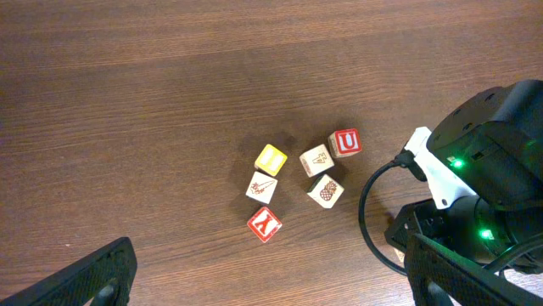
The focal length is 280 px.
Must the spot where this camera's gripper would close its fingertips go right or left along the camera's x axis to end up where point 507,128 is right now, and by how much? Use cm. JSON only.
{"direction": "right", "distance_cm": 12.8}

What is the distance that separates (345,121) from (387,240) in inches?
6.51

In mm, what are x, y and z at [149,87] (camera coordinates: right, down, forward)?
(-169, -91, 376)

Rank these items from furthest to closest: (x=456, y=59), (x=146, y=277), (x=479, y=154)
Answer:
(x=456, y=59) > (x=146, y=277) > (x=479, y=154)

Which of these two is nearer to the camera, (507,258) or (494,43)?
(507,258)

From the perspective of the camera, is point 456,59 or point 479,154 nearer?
point 479,154

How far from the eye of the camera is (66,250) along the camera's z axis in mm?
326

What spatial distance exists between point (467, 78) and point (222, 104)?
0.377 m

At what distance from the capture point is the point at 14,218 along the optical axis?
0.328 meters

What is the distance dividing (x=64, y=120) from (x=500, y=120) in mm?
449

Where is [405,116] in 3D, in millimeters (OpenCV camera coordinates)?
(193, -55, 400)

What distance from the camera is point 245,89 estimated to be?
0.387 m

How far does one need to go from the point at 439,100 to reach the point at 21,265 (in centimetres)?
58.9

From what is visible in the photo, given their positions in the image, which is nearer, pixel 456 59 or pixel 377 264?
pixel 377 264

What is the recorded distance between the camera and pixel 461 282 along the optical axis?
69 millimetres

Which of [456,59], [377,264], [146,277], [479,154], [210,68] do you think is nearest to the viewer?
[479,154]

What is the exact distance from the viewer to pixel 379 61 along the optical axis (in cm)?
41.5

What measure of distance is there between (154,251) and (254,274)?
0.126 meters

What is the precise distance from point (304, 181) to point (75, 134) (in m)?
0.306

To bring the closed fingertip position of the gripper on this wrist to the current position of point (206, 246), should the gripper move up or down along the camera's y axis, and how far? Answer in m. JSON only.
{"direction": "down", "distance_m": 0.081}

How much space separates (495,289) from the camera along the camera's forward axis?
0.207ft

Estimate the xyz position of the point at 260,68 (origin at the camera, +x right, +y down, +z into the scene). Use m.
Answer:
(-0.017, -0.122, 0.396)

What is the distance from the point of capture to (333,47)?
0.413m

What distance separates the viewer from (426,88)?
0.413 m

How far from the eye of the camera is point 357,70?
40.9 centimetres

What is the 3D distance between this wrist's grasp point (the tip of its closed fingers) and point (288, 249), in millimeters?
268

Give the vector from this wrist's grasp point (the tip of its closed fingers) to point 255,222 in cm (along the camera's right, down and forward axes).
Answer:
(-1.9, 4.6, 22.7)
